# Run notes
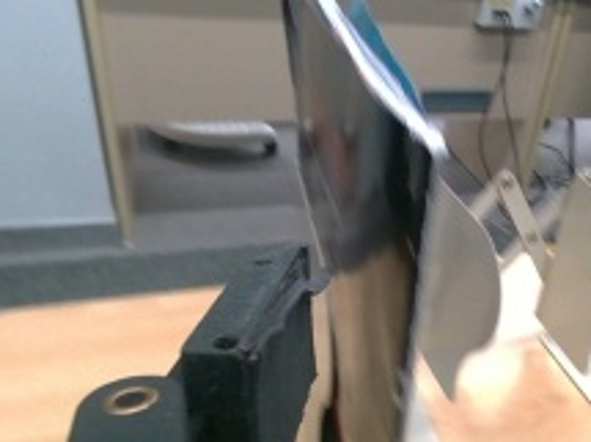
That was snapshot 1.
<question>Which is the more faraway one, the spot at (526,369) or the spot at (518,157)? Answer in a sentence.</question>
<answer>Of the spot at (526,369) and the spot at (518,157), the one sitting further away is the spot at (518,157).</answer>
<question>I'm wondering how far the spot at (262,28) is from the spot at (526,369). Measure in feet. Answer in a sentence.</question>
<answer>The actual distance between the spot at (526,369) and the spot at (262,28) is close to 4.0 feet.</answer>
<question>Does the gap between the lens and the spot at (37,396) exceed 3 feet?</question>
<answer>no</answer>
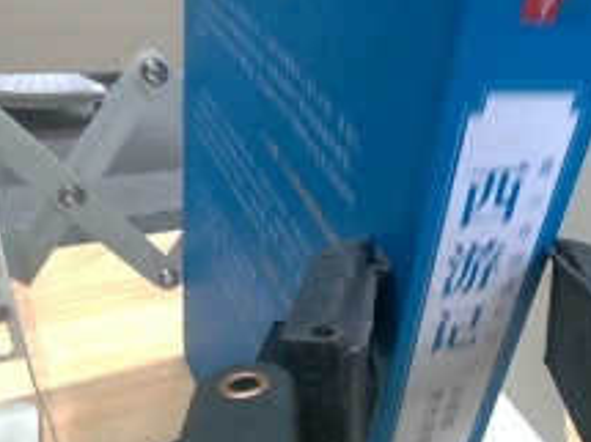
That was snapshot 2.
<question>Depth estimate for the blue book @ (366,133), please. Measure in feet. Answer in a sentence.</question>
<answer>The camera depth at the blue book @ (366,133) is 0.3 feet.</answer>
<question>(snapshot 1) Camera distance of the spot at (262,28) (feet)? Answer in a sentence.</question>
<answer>The spot at (262,28) has a depth from the camera of 4.8 feet.</answer>
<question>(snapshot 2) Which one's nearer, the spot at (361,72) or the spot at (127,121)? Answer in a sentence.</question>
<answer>Out of the spot at (361,72) and the spot at (127,121), closest to the camera is the spot at (361,72).</answer>
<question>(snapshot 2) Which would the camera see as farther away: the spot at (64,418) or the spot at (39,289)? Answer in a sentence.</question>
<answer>For the spot at (64,418) versus the spot at (39,289), the deeper object is the spot at (39,289).</answer>
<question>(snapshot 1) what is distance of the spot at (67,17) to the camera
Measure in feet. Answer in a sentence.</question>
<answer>The z-distance from the camera to the spot at (67,17) is 4.6 feet.</answer>
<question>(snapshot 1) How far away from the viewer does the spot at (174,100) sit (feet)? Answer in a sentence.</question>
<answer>The distance from the camera to the spot at (174,100) is 5.1 feet.</answer>
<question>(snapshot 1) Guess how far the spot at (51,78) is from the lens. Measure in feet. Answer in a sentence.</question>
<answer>The spot at (51,78) has a depth from the camera of 4.8 feet.</answer>
